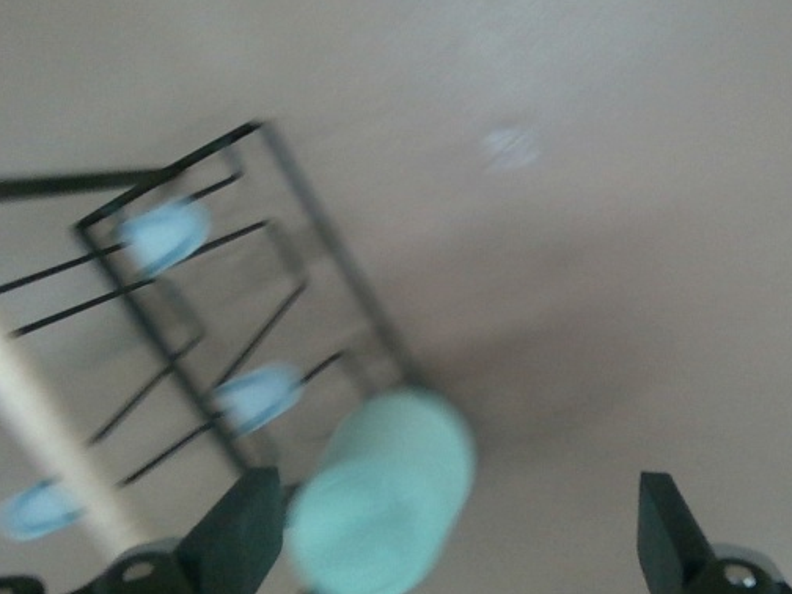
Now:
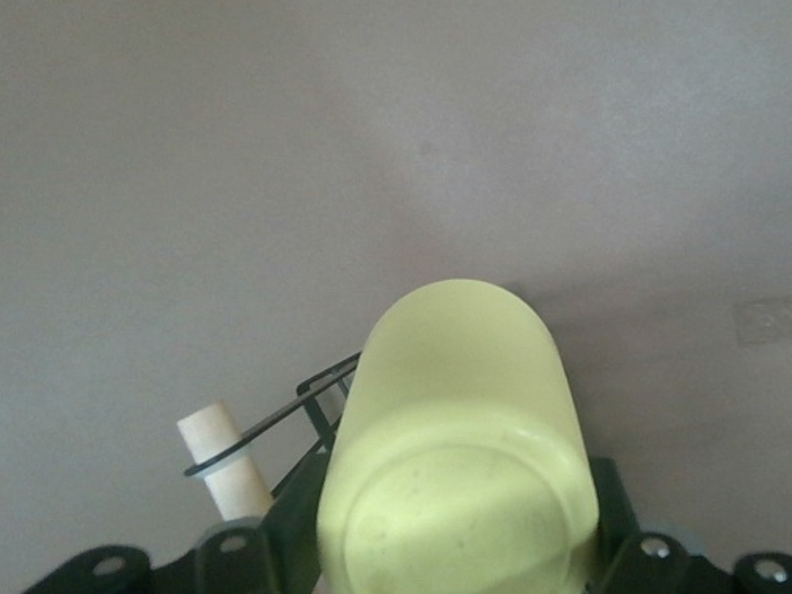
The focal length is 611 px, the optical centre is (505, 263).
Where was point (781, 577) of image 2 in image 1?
on the gripper
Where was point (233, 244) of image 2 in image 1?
out of view
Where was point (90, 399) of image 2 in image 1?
out of view
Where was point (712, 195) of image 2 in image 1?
[445, 38]
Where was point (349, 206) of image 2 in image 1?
[101, 54]
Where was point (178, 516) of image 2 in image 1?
out of view
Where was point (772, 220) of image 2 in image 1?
[499, 61]
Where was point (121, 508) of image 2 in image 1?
out of view
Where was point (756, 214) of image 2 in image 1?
[485, 56]
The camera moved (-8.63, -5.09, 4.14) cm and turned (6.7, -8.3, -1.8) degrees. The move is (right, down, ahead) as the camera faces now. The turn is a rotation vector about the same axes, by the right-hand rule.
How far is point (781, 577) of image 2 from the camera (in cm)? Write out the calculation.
Match in image 1: it moves with the camera, so can't triangulate
Estimated depth ≈ 10.1 cm
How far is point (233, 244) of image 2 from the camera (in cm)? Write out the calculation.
Match in image 1: out of view, so can't triangulate
Estimated depth ≈ 35.4 cm
